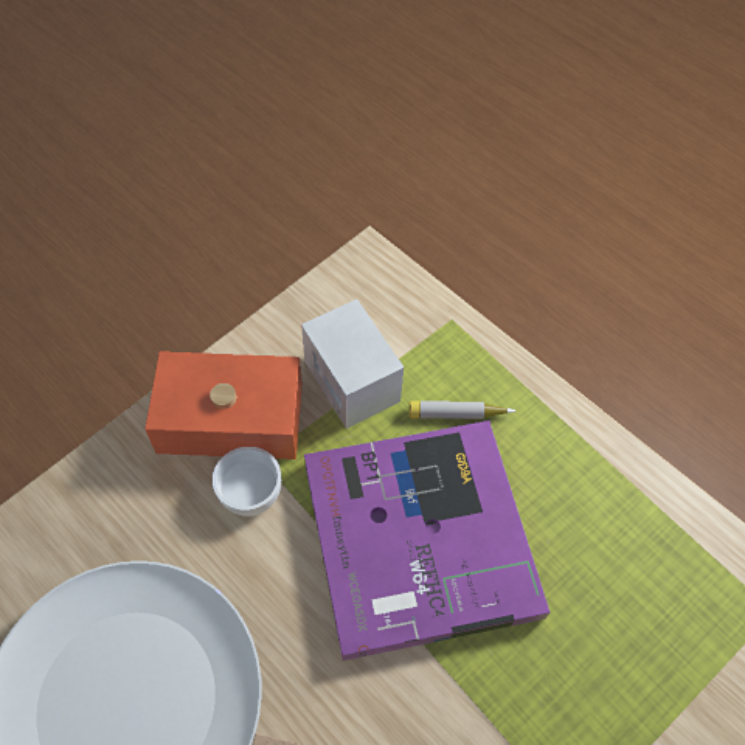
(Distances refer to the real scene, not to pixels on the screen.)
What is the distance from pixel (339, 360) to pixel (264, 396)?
0.081 m.

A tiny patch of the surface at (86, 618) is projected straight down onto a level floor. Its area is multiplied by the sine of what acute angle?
74 degrees.

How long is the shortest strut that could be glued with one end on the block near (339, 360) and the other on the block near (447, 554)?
0.030 m.

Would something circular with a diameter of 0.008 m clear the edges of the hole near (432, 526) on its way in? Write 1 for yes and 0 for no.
1

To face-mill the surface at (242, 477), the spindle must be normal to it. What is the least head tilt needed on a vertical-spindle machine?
0 degrees.

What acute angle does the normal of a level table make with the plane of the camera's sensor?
59 degrees.

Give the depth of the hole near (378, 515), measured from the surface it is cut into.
0.010 m.

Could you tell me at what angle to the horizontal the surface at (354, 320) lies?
0 degrees.

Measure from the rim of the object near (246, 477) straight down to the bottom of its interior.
0.021 m.

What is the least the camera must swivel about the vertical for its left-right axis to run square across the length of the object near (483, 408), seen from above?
88 degrees.

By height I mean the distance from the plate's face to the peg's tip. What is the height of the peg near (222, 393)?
0.009 m.

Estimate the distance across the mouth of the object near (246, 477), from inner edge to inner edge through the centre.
0.059 m.

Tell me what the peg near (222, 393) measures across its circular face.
0.024 m.

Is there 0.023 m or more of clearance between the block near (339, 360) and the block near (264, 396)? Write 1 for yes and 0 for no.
0

